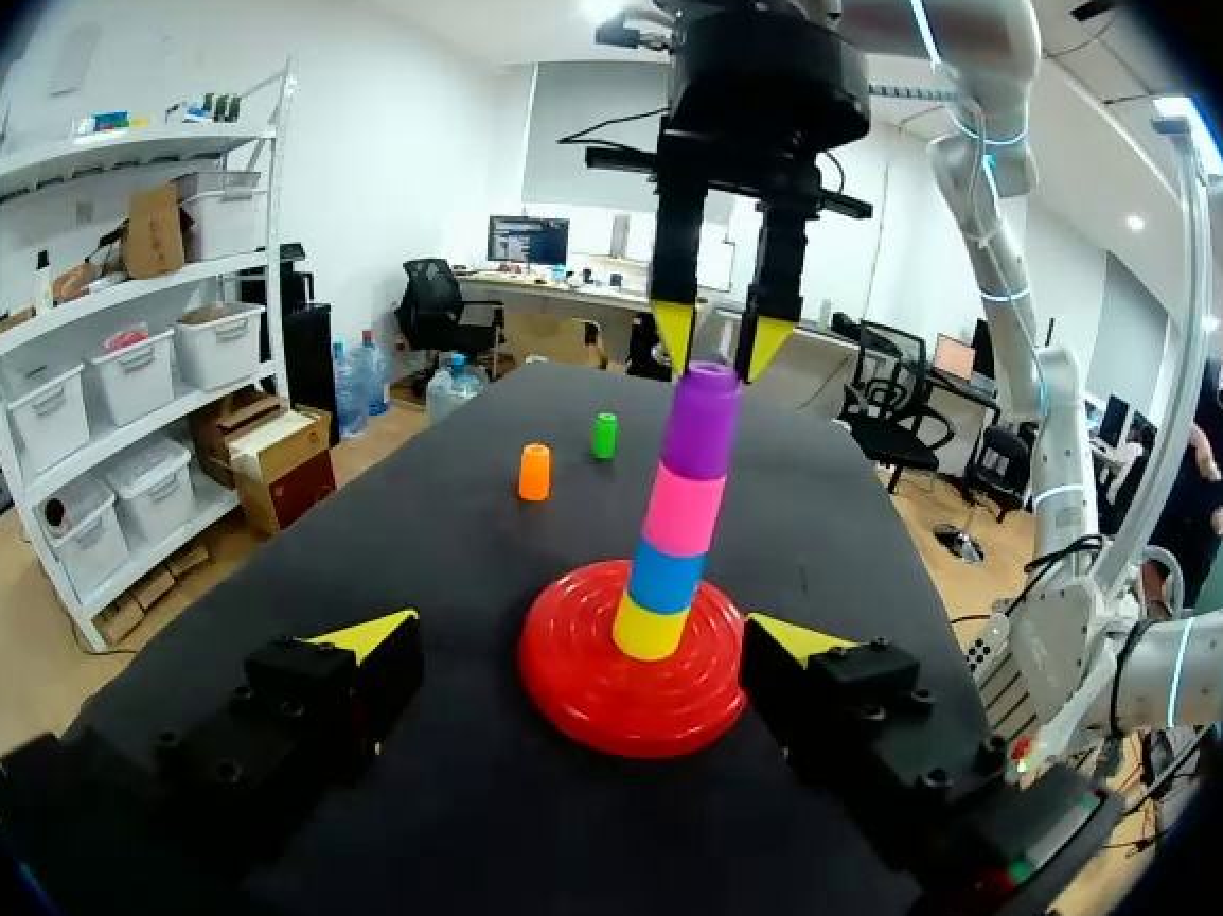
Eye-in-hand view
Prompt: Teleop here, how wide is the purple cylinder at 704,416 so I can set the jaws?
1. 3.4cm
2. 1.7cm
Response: 1.

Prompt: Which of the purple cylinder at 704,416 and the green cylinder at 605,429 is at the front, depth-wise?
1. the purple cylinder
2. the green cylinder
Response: 1.

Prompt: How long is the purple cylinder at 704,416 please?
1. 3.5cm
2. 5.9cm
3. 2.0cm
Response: 2.

